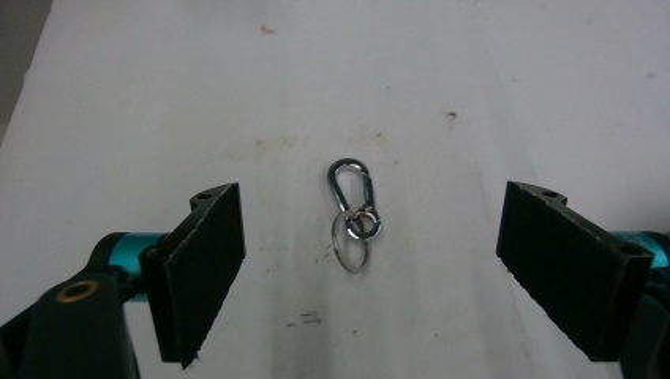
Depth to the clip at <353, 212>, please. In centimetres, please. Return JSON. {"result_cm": 18.1}
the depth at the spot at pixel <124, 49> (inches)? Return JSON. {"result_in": 8.6}
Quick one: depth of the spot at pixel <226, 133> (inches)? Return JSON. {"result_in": 7.7}
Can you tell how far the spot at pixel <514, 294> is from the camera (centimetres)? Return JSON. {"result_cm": 16.8}
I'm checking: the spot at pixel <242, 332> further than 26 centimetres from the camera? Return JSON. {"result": false}
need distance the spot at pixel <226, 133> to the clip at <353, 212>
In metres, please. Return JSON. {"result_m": 0.086}
